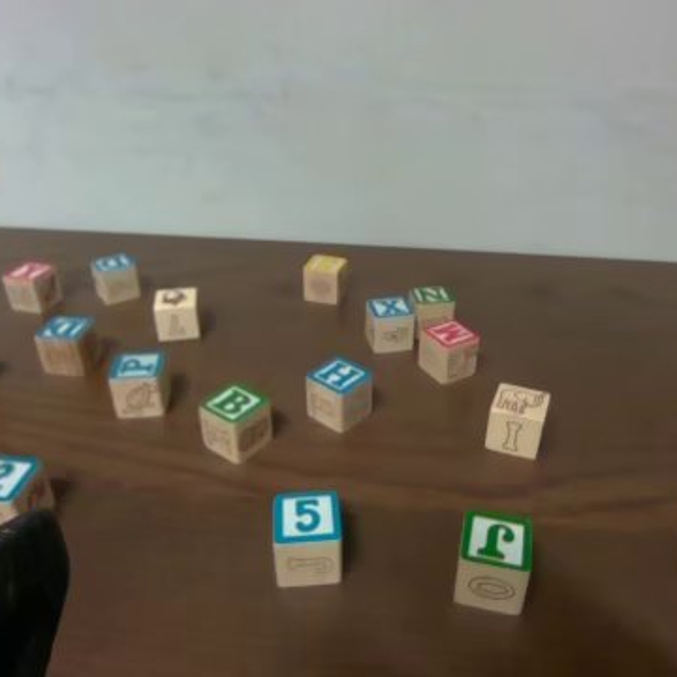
(1) how far is the block at (305, 538) away from the gripper tips
Solution: roughly 7.1 inches
(2) Is the small cube at (339, 378) located at the right of the gripper, in this picture? (yes/no)
Solution: no
(3) With 5.5 inches more along my pointing direction, would I still be short of the small cube at (339, 378)? (yes/no)
Solution: yes
(4) How far laterally do the gripper fingers have to travel to be aligned with the blue-edged cube at (138, 382)?
Solution: Should be 5.3 inches left.
(5) Question for the scene: gripper goes 5 inches ahead in its facing direction — is the blue-edged cube at (138, 382) still beyond it? (yes/no)
Solution: yes
